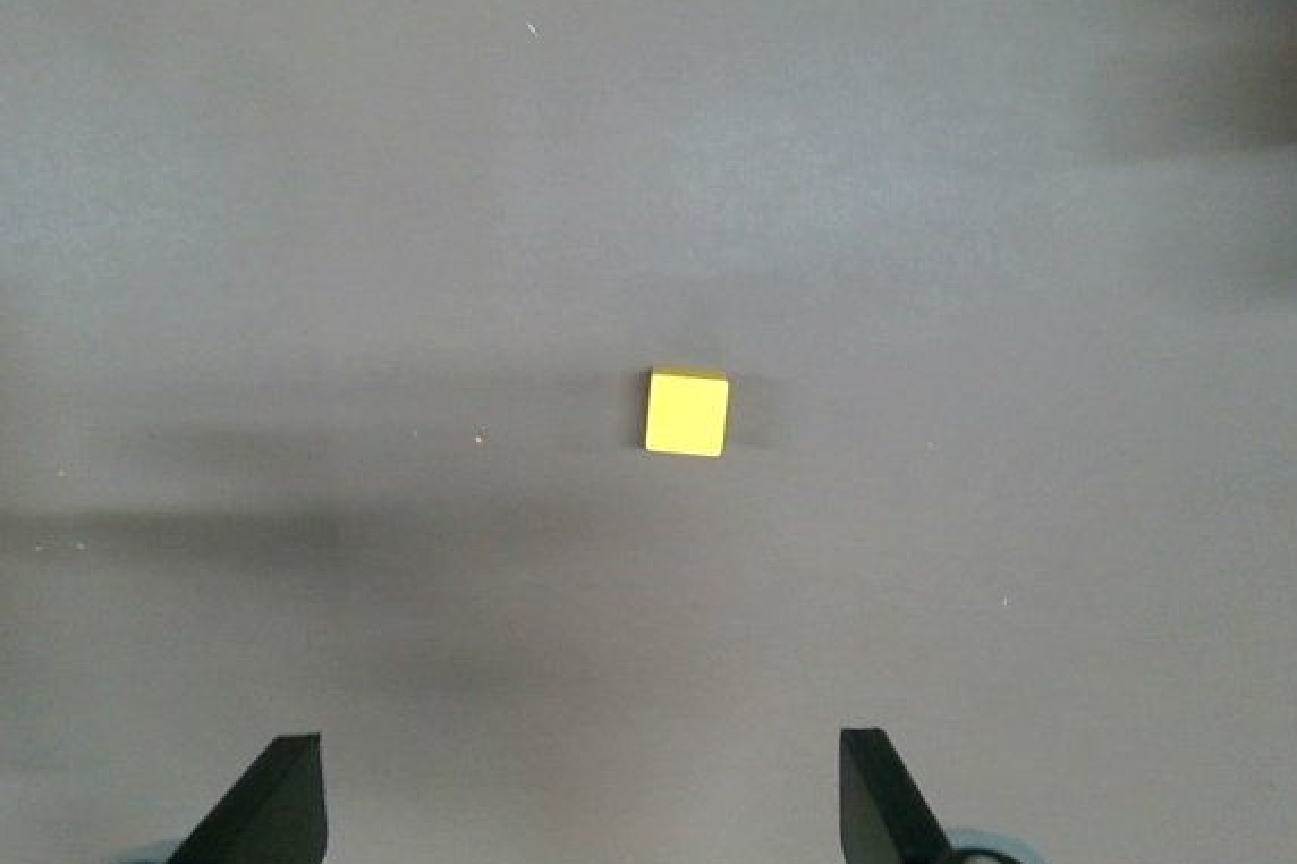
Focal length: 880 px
distance from camera to the yellow block seen at (685, 413)?
A: 22.2 inches B: 14.7 inches
A
Quick one: is the yellow block seen at (685, 413) under 4.2 inches wide?
A: No B: Yes
B
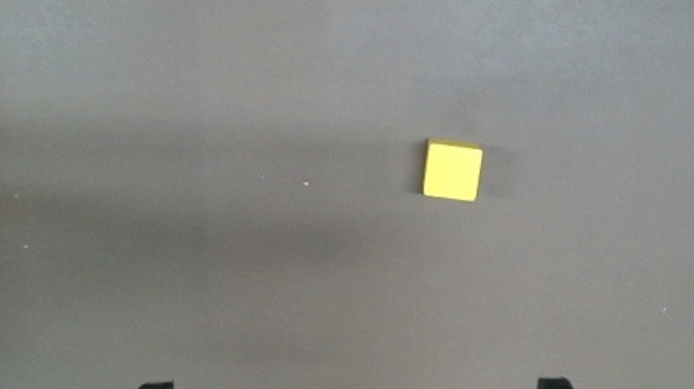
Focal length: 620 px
distance from camera to the block seen at (454, 170)?
A: 42.6 inches B: 12.0 inches C: 6.4 inches D: 22.6 inches
D
Quick one: is the block seen at (454, 170) under 1 inch wide?
A: No B: Yes
A
